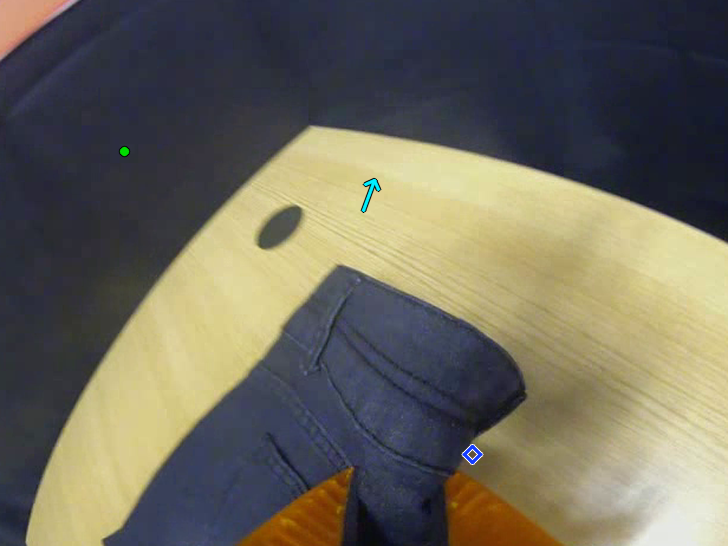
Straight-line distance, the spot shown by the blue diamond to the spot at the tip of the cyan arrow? About 26.3 cm
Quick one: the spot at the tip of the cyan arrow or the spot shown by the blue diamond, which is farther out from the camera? The spot at the tip of the cyan arrow
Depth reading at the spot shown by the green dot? About 32.8 cm
